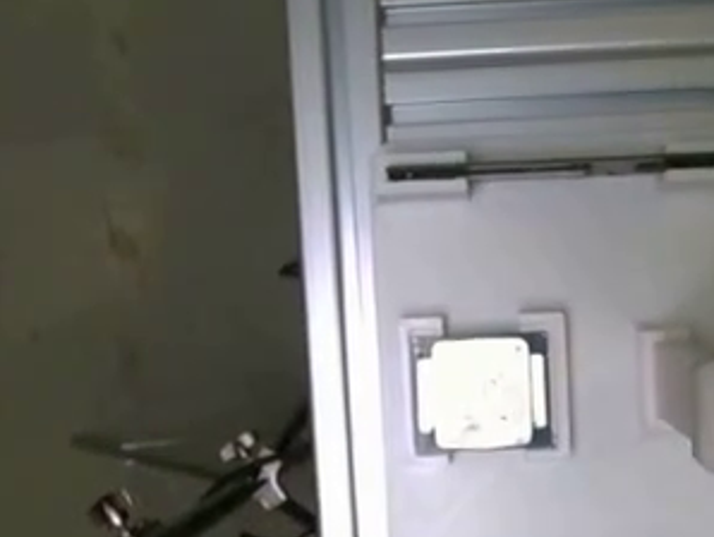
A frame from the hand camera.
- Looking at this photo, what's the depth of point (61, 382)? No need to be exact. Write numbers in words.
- one hundred thirty-four centimetres
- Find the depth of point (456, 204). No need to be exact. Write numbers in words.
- thirty-eight centimetres
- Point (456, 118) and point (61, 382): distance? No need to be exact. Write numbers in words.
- one hundred seven centimetres
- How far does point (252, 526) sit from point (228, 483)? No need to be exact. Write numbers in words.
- forty-eight centimetres
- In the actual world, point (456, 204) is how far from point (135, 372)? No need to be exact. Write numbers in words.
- one hundred one centimetres
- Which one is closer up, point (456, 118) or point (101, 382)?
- point (456, 118)
